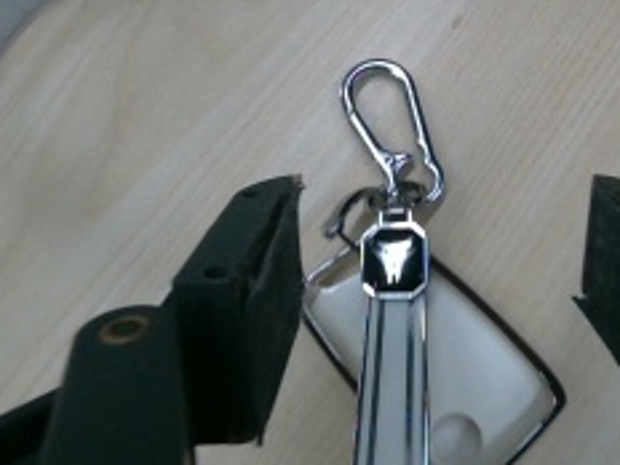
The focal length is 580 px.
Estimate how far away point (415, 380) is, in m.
0.129
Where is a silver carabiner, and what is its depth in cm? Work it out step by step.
Location: (396, 161)
Edges: (364, 143), (422, 124)
Apparent span = √((422 − 364)² + (143 − 124)²) = 61 px
Actual span ≈ 1.8 cm
Depth = focal length × actual span ÷ apparent span = 580 × 1.8 ÷ 61 = 17.1 cm
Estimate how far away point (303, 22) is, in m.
0.177
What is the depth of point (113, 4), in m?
0.180
